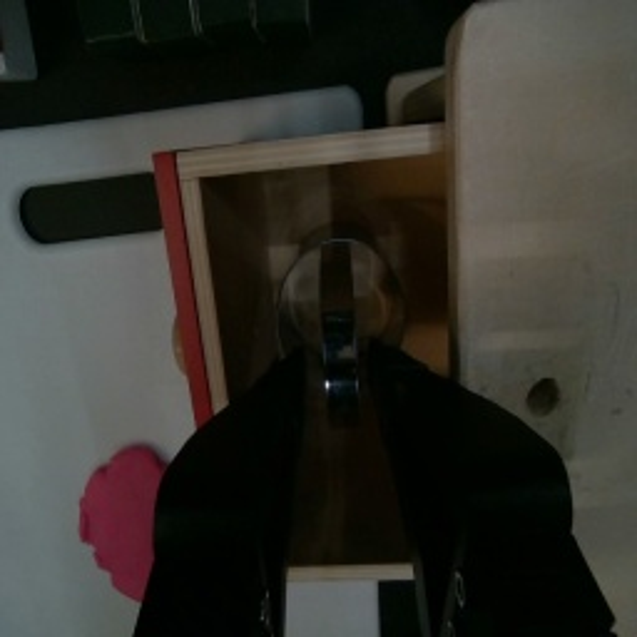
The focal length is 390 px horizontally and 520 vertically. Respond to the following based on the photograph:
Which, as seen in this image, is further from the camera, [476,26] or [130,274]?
[130,274]

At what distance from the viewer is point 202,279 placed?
115 mm

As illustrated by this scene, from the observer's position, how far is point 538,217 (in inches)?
3.55

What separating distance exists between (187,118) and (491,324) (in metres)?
0.161

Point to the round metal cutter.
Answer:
(337,297)

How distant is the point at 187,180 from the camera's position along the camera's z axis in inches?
4.23

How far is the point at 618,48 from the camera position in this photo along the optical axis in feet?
0.268

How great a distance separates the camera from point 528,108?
3.33 inches

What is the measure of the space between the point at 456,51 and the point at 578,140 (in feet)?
0.103

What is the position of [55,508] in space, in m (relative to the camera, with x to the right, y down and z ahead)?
(-0.166, 0.091, 0.246)

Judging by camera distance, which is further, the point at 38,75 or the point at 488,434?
the point at 38,75

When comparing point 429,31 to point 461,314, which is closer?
point 461,314

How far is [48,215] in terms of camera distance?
0.665 feet

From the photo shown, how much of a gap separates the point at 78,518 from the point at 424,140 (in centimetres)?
26.8

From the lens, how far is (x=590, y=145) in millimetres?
86

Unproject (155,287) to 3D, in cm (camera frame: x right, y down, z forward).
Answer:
(-8.7, -1.3, 21.0)

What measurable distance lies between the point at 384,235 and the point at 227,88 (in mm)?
93

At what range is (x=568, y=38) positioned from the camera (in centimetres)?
8.1
